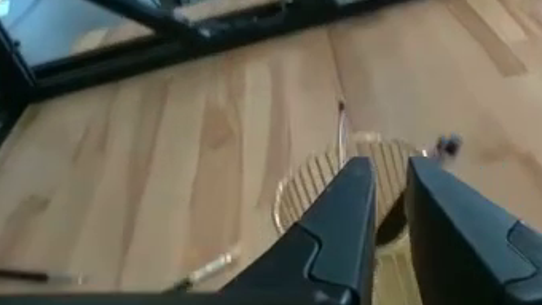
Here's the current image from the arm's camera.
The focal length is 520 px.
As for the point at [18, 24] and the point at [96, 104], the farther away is the point at [18, 24].
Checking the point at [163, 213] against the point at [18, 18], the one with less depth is the point at [163, 213].
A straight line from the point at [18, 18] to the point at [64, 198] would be three hundred fifty-nine centimetres long.
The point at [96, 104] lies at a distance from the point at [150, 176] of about eighteen centimetres.
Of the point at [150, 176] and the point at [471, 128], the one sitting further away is the point at [150, 176].
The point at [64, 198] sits forty-nine centimetres from the camera.
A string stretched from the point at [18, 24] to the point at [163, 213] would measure three hundred fifty-three centimetres.
